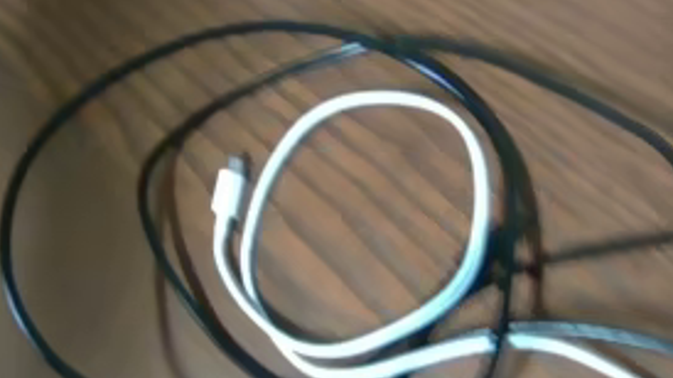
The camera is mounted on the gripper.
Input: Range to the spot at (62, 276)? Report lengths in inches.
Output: The camera is 13 in from the spot at (62, 276).
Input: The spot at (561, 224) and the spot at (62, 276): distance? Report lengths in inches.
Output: Roughly 8 in.
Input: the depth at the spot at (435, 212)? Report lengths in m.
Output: Looks like 0.29 m.
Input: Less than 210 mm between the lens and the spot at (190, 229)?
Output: No
